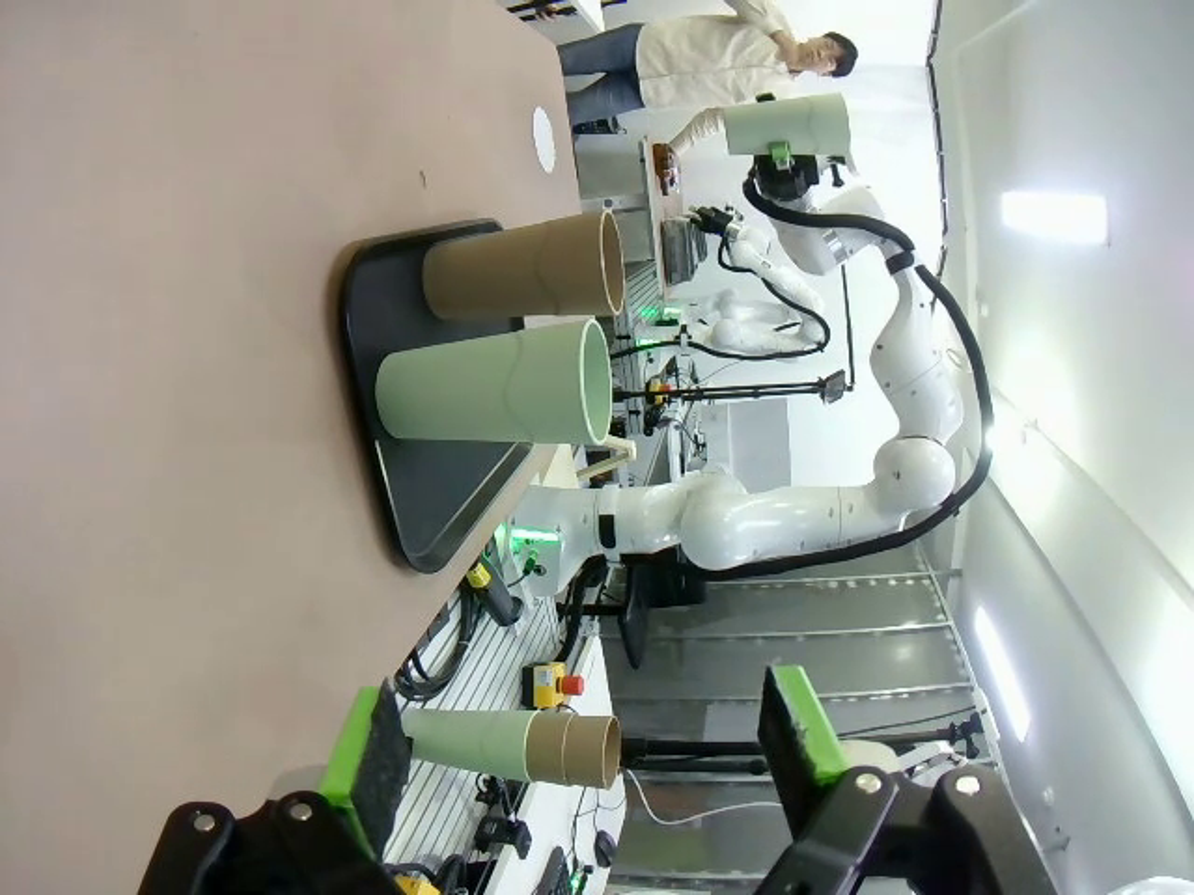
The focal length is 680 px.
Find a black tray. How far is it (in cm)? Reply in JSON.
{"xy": [437, 485], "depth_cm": 59.6}
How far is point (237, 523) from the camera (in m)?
0.33
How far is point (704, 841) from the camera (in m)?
2.75
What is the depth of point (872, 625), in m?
3.96
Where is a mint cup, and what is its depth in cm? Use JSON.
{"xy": [536, 383], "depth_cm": 41.6}
